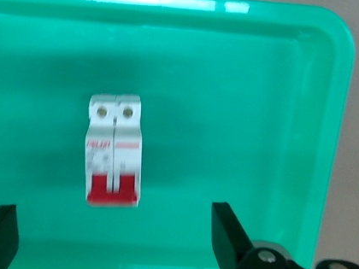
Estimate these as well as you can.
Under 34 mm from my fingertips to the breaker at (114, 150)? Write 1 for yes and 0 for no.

0

